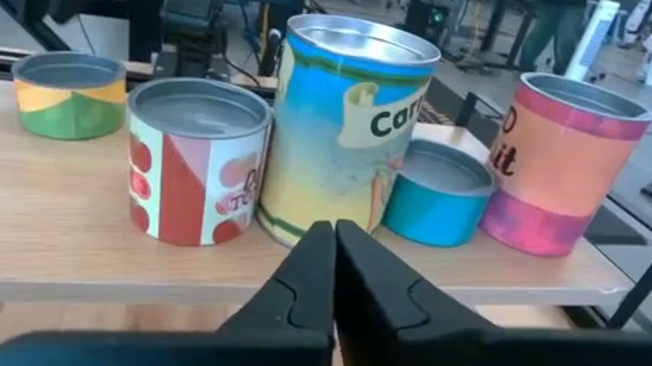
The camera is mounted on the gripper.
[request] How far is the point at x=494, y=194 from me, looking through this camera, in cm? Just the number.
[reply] 26.1
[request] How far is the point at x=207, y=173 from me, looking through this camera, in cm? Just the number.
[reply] 18.8
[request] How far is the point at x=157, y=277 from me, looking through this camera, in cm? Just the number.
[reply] 18.7
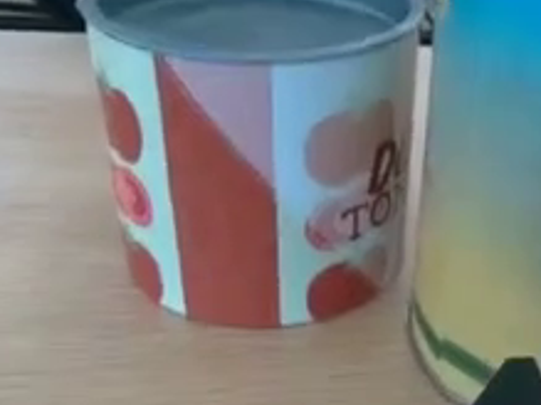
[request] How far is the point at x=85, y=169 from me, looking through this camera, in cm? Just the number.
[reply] 22.7
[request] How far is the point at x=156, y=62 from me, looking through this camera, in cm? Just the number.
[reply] 13.8
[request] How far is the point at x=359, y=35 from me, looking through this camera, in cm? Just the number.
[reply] 16.5
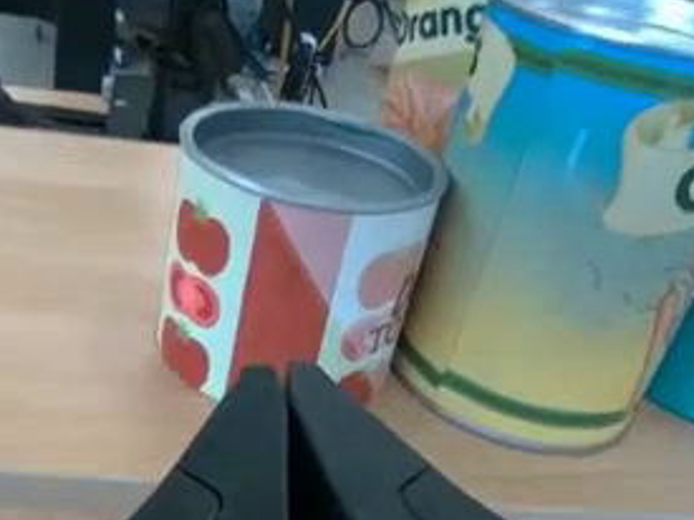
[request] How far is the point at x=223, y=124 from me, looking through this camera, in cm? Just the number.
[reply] 21.6
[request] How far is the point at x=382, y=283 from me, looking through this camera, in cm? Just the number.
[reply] 19.0
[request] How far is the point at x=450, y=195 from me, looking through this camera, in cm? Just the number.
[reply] 20.4
